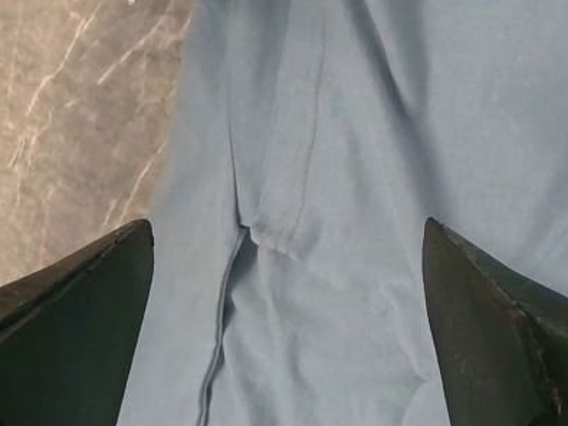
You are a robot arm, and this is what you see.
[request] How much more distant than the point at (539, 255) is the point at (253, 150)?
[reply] Approx. 8.4 cm
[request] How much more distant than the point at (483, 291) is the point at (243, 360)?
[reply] Approx. 24.4 cm
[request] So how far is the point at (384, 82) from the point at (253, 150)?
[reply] Approx. 8.7 cm
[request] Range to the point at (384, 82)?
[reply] Approx. 26.7 cm
